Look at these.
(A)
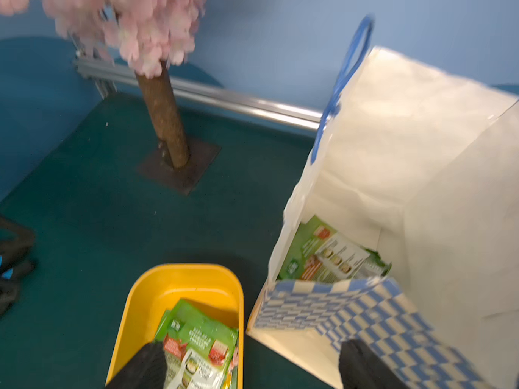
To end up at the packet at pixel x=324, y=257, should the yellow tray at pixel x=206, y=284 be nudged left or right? right
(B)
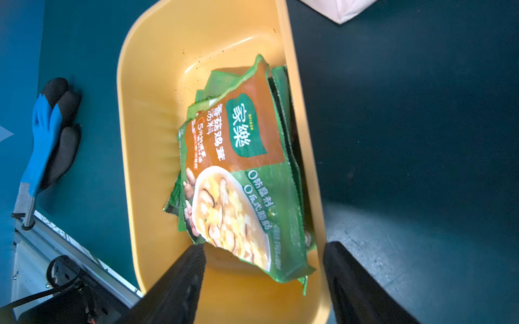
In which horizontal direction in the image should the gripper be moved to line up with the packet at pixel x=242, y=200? left
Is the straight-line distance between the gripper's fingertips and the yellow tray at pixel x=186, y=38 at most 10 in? yes
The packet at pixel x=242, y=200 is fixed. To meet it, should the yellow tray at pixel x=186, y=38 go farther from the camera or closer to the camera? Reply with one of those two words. closer
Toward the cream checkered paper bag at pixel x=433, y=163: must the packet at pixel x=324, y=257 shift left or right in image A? right
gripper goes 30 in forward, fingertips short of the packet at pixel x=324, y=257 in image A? no
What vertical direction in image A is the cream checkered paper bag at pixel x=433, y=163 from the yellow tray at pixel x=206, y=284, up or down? up
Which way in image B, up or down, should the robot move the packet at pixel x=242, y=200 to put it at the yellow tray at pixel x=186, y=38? up
